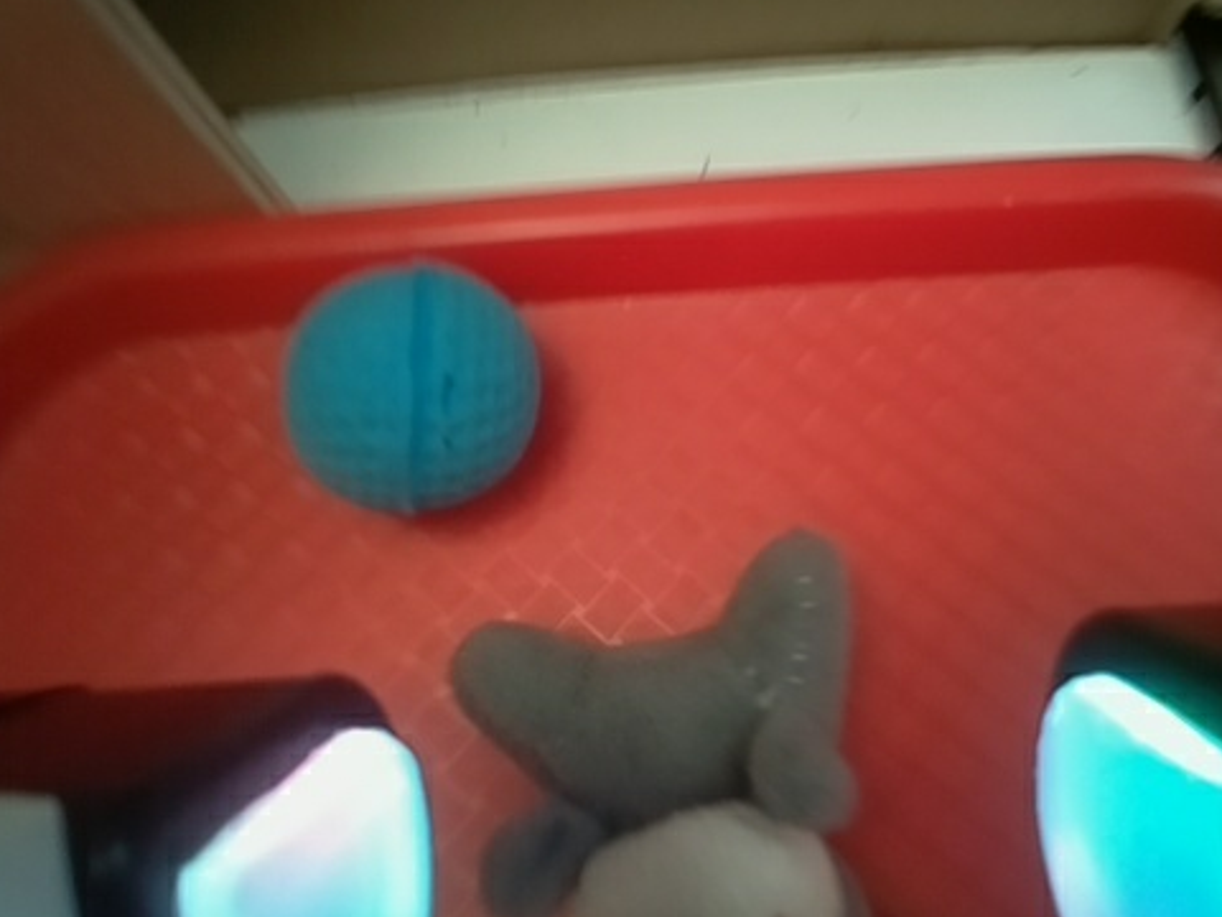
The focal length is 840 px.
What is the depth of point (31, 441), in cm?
17.0
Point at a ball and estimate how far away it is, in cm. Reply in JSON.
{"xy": [416, 388], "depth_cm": 14.4}
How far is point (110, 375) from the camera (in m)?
0.175
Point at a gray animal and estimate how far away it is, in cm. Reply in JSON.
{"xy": [691, 793], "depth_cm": 12.6}
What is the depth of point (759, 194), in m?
0.171
